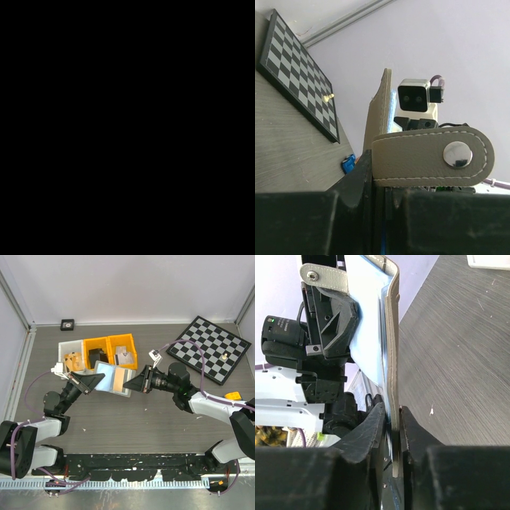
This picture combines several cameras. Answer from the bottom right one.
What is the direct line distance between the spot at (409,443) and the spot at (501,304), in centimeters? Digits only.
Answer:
34.6
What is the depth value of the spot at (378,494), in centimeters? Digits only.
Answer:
9.6
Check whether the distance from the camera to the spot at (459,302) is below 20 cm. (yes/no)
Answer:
no
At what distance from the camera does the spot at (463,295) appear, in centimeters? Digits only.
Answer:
43.5
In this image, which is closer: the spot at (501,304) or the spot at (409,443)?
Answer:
spot at (409,443)
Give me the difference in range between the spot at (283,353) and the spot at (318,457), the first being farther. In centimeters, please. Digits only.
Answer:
28.8
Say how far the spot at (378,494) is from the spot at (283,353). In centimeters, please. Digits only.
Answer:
27.8
